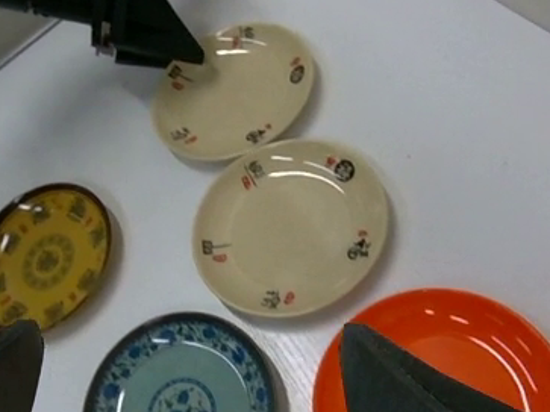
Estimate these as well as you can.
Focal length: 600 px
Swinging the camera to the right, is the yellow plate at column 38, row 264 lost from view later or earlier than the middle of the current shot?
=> Earlier.
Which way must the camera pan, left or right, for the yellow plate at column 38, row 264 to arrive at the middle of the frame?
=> Left.
